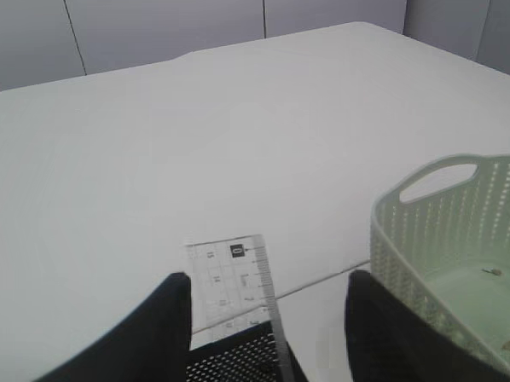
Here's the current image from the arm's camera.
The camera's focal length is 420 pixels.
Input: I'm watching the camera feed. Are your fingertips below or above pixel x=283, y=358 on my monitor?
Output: above
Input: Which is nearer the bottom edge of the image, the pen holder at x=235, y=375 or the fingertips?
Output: the pen holder at x=235, y=375
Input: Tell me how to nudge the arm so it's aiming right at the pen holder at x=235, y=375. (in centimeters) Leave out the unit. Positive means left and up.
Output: (1.4, -6.4)
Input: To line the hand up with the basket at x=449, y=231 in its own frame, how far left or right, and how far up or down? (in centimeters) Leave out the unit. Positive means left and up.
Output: (-13.5, -6.8)
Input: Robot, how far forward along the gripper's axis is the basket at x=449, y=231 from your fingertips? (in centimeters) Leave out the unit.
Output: 18.2
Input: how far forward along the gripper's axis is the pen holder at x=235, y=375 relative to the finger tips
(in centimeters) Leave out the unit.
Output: 3.8
